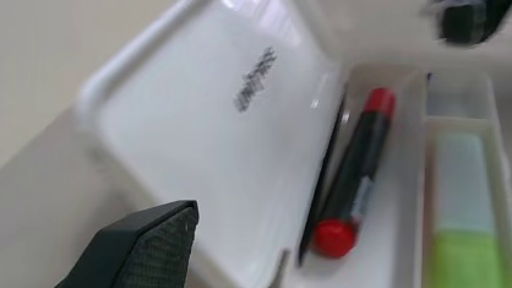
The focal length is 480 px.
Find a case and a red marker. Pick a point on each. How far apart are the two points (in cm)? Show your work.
Case: at (224, 110), depth ≈ 18.8 cm
Red marker: at (344, 211), depth ≈ 20.1 cm
Difference across the image ≈ 6.2 cm
Depth difference = 20.1 − 18.8 = 1.3 cm
Distance = √(difference across the image² + depth difference²) = √(6.2² + 1.3²) = 6.3 cm
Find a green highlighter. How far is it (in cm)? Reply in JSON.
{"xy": [467, 272], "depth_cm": 17.6}
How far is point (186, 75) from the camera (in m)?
0.173
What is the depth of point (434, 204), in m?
0.210
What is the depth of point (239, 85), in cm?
20.2
